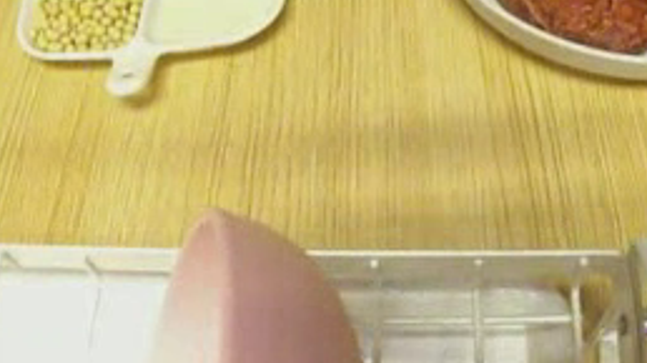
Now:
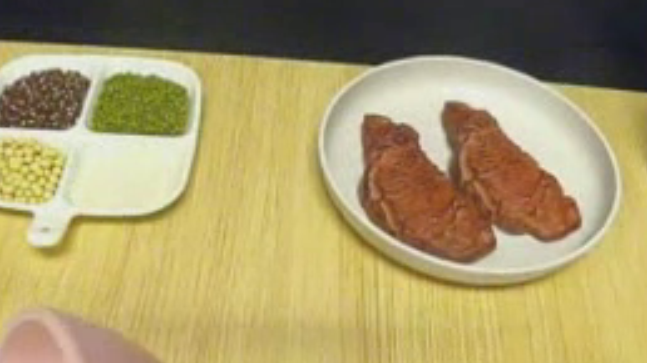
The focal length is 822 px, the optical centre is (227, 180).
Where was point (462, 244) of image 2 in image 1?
[625, 32]
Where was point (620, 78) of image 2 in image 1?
out of view
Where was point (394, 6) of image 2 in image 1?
out of view
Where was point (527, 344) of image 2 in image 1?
out of view
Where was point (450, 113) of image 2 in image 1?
out of view
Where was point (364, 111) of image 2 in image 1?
out of view
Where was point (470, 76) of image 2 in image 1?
out of view
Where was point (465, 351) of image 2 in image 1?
out of view
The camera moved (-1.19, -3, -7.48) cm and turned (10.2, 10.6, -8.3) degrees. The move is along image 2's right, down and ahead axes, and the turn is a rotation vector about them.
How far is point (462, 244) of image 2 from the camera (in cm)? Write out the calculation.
Same point in image 1: (625, 32)
Lens distortion: too large to triangulate
Estimated depth ≈ 44.9 cm
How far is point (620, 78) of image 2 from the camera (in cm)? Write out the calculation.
Same point in image 1: out of view, so can't triangulate
Estimated depth ≈ 63.6 cm
